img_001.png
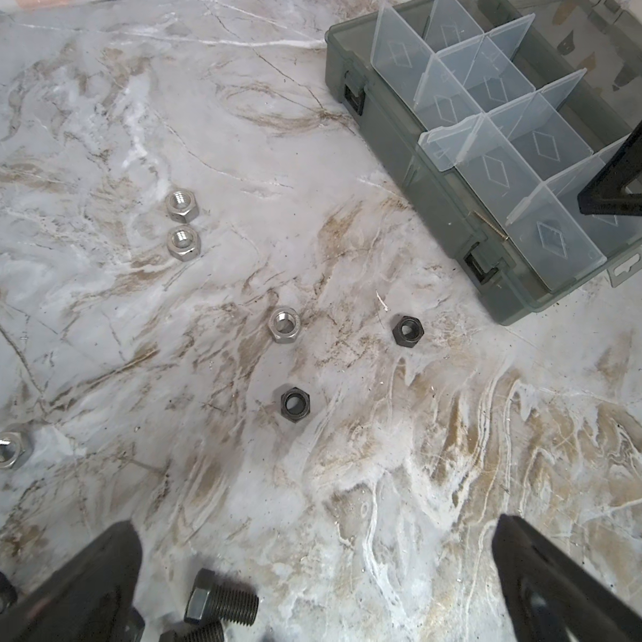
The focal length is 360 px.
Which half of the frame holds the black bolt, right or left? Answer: Left
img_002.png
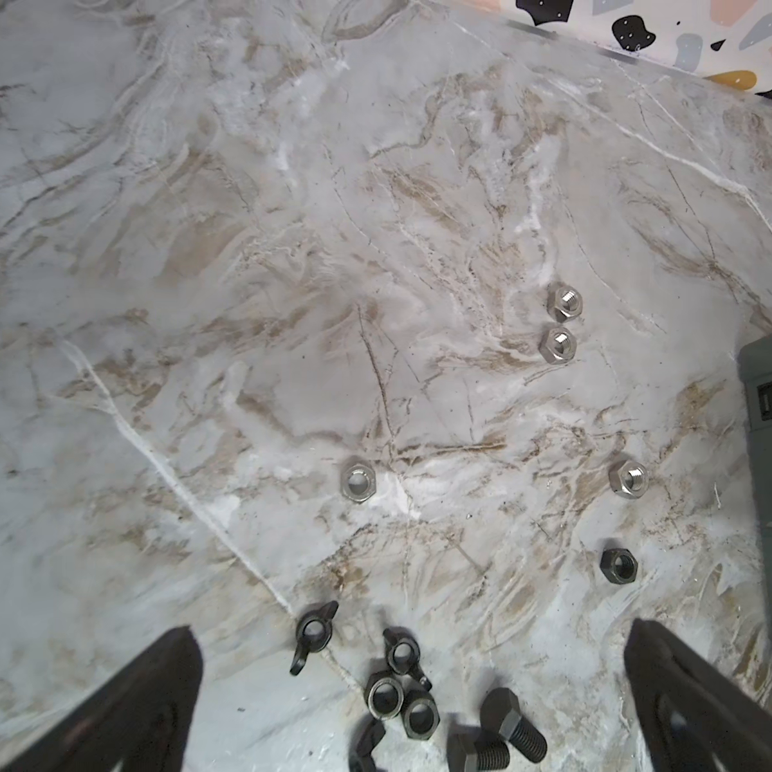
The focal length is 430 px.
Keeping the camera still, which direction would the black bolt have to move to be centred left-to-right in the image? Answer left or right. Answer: Left
